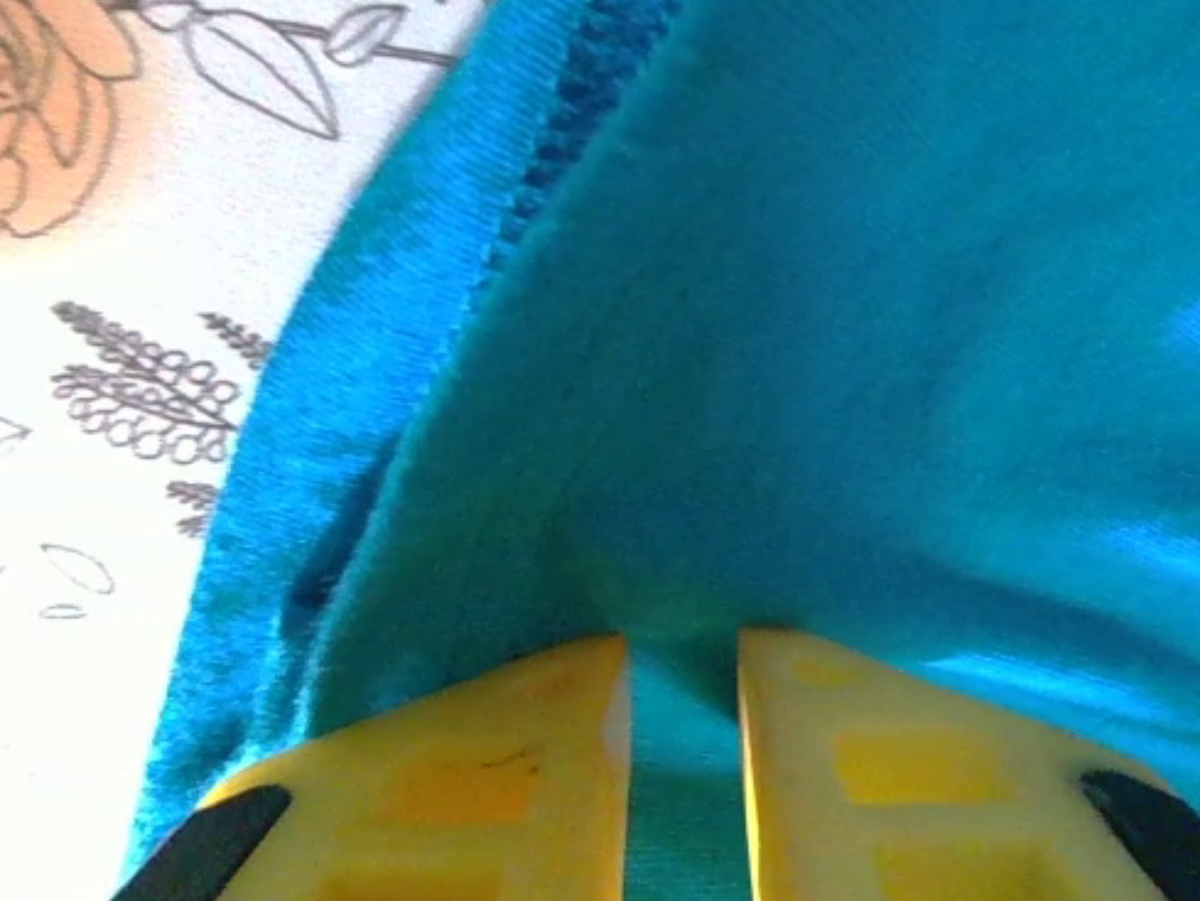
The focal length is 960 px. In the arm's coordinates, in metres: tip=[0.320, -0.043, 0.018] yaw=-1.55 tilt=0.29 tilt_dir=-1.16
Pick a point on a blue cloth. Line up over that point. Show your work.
Blue cloth: at (960, 315)
Where the gripper would land: (684, 677)
Error right in the picture ≈ 0.025 m
Error up in the picture ≈ 0.036 m
Picture right, in the arm's axes = (cos(yaw), sin(yaw)) = (cos(-1.55), sin(-1.55)) = (0.021, -1.000)
Picture up, in the arm's axes = (-sin(yaw), cos(yaw)) = (1.000, 0.021)
Move = error right · picture right + error up · picture up = 0.025 · (0.021, -1.000) + 0.036 · (1.000, 0.021) = (0.037, -0.024) m
Goal = tip + move = (0.320, -0.043) + (0.037, -0.024) = (0.357, -0.067) m
Distance to move = √(0.037² + (-0.024)²) = 0.044 m
Lined up already (within 0.02 m)? 0.044 ≥ 0.02, so no
